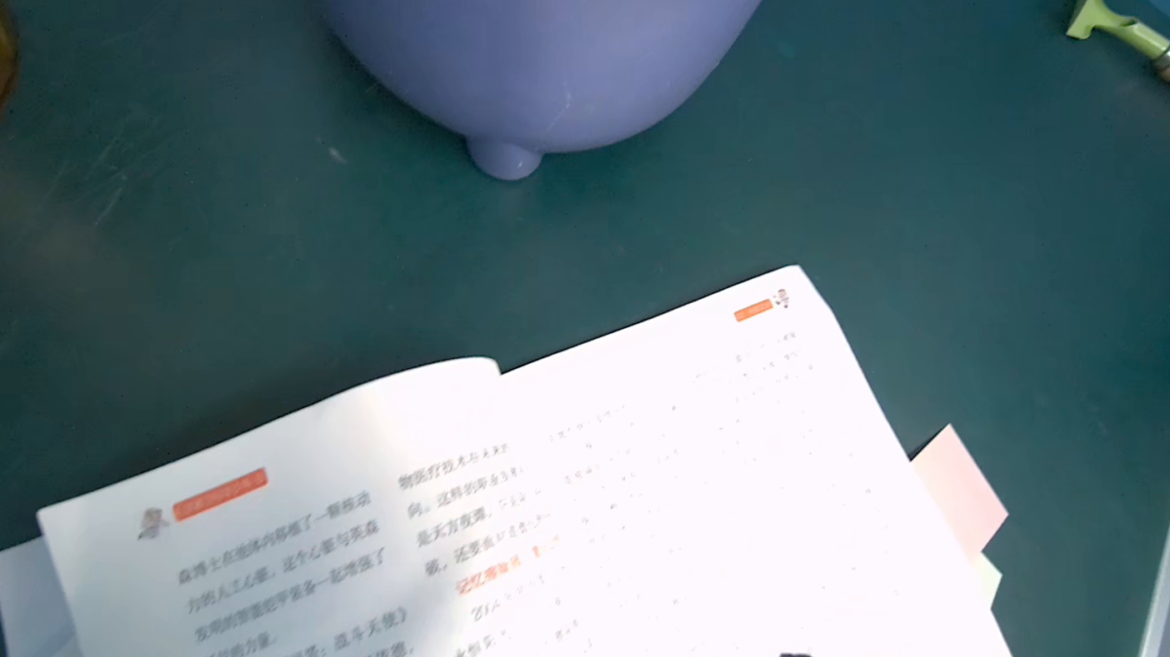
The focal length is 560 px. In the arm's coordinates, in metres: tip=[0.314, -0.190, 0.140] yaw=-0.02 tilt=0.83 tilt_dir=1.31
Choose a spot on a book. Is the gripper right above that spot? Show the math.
Book: pixel (583, 530)
Where the gripper would land: (528, 588)
Error right in the picture ≈ 0.022 m
Error up in the picture ≈ 0.016 m
Picture right, in the arm's axes = (cos(yaw), sin(yaw)) = (cos(-0.02), sin(-0.02)) = (1.000, -0.020)
Picture up, in the arm's axes = (-sin(yaw), cos(yaw)) = (0.020, 1.000)
Move = error right × picture right + error up × picture up = 0.022 × (1.000, -0.020) + 0.016 × (0.020, 1.000) = (0.022, 0.016) m
New position = tip + move = (0.314, -0.190) + (0.022, 0.016) = (0.336, -0.174) m
Distance to move = √(0.022² + 0.016²) = 0.027 m
Lined up (within 0.02 m)? 0.027 ≥ 0.02, so no
